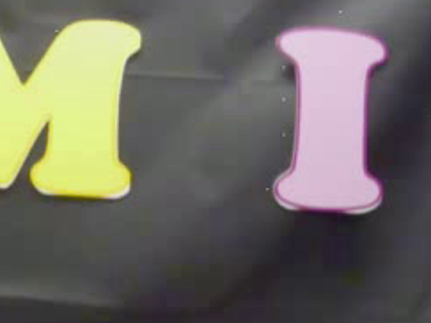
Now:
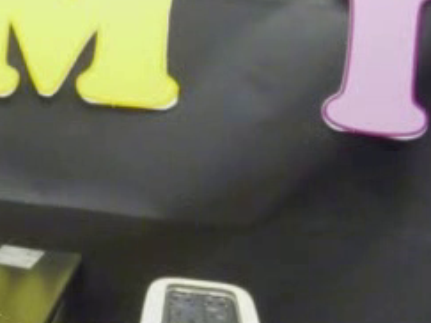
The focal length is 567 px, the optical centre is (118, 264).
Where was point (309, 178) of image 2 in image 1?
[265, 258]
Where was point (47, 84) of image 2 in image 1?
[2, 175]
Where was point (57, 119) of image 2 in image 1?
[14, 210]
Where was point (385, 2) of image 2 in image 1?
[332, 72]
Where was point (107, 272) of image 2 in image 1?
out of view
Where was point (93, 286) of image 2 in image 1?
out of view
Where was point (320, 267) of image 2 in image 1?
out of view
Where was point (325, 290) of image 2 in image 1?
out of view
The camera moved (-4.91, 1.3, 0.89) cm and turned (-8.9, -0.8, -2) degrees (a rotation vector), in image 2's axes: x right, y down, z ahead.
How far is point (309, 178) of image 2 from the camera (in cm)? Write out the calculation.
Same point in image 1: (265, 258)
Lens distortion: too large to triangulate
Depth by eye ≈ 75.2 cm
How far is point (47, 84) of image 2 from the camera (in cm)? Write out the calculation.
Same point in image 1: (2, 175)
Lens distortion: too large to triangulate
Depth by eye ≈ 77.0 cm
